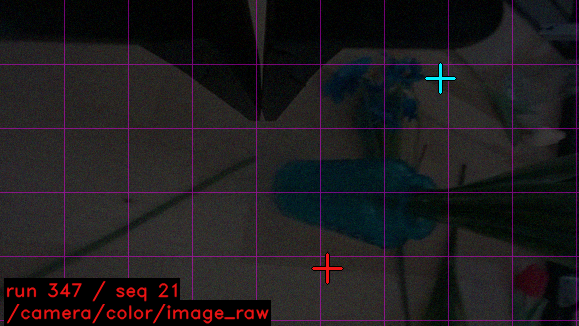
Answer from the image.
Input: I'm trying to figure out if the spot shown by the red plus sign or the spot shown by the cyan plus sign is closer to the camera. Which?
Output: spot shown by the red plus sign
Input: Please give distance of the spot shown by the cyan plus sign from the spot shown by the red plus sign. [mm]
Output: 274
